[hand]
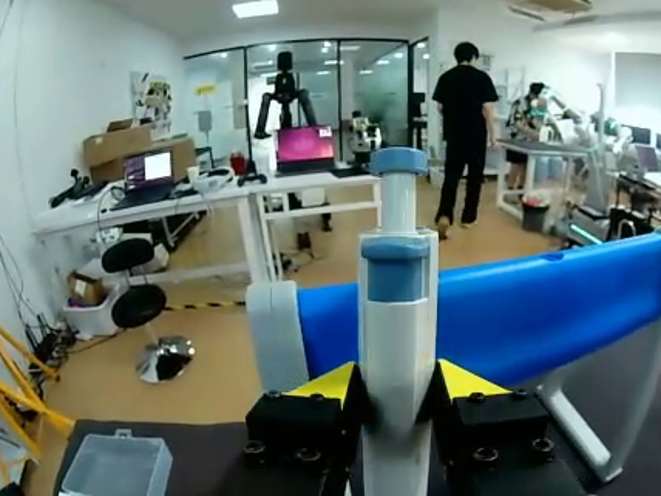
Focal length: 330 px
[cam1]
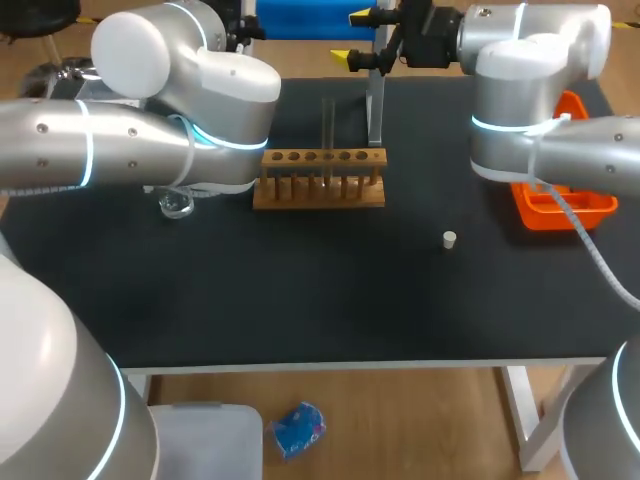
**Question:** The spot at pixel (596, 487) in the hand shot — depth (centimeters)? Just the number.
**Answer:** 18.8

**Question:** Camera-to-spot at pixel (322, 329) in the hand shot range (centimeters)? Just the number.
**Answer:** 13.2

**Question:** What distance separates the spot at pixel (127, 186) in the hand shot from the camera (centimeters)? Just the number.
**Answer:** 167.0

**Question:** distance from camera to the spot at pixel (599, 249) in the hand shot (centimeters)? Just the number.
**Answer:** 14.3

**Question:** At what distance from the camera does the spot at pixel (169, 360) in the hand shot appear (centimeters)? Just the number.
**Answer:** 152.5

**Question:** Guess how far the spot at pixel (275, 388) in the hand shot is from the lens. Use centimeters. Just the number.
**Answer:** 12.9

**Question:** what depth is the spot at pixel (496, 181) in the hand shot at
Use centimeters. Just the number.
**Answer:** 417.5

